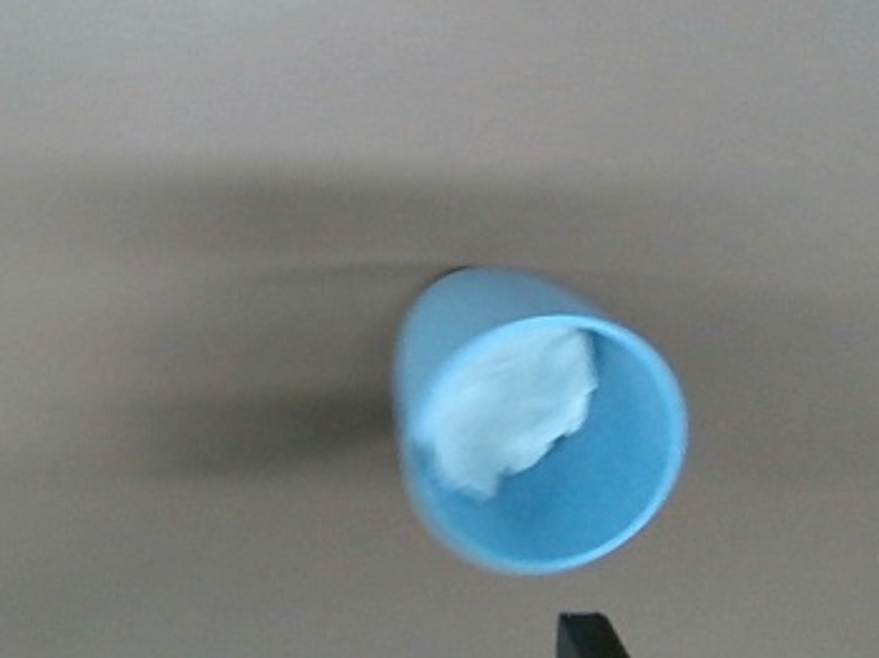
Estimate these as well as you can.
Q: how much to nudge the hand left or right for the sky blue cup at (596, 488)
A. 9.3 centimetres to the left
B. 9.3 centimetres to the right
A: B
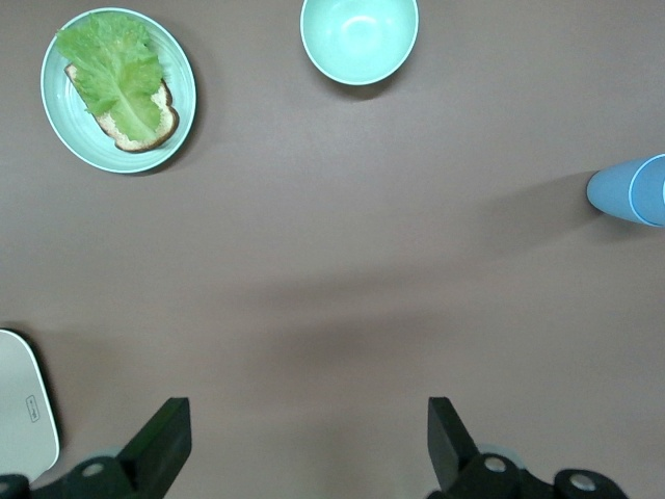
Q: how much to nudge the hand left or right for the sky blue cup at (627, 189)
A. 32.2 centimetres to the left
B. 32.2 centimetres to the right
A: B
